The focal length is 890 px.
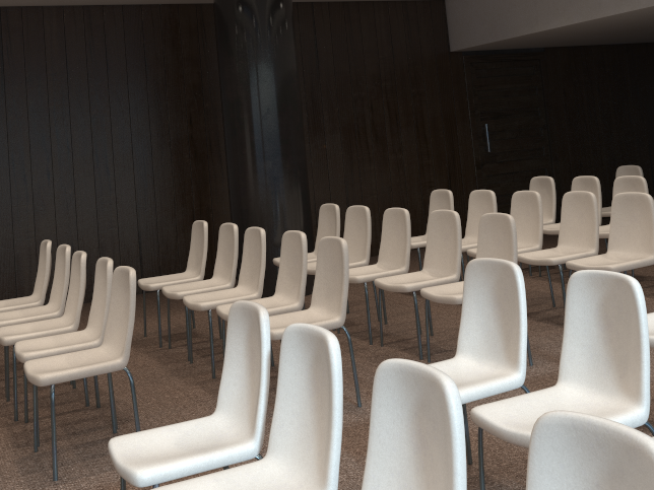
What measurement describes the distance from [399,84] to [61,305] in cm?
611

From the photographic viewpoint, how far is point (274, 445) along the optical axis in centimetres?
303

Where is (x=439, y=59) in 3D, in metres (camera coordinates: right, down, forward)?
(1.47, -2.38, 11.39)

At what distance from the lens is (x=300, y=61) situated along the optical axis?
1051cm

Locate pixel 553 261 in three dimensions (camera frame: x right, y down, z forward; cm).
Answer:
(162, 11, 655)

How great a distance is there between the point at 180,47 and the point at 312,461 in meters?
7.69

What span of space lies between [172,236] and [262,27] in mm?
2743

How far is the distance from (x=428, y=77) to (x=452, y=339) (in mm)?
5566

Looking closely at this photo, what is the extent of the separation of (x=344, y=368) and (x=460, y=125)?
626 cm

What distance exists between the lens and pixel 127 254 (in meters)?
9.76

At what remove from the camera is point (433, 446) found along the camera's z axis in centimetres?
230

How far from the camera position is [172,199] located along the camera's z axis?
9935mm

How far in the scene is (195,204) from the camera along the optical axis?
10.1 metres

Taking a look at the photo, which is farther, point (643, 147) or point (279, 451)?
point (643, 147)

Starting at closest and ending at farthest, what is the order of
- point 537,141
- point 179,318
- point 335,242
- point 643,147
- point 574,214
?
point 335,242
point 574,214
point 179,318
point 537,141
point 643,147

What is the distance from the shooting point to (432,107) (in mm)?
11380

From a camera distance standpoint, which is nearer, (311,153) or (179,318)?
(179,318)

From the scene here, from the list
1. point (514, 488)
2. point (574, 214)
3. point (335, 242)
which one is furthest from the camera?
point (574, 214)

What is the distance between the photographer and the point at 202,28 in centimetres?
993

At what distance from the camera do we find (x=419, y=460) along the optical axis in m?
2.35

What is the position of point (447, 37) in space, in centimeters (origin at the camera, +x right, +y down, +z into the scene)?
(159, -269, 1143)

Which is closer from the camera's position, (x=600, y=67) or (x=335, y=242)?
(x=335, y=242)

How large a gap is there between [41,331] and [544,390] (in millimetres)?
3301
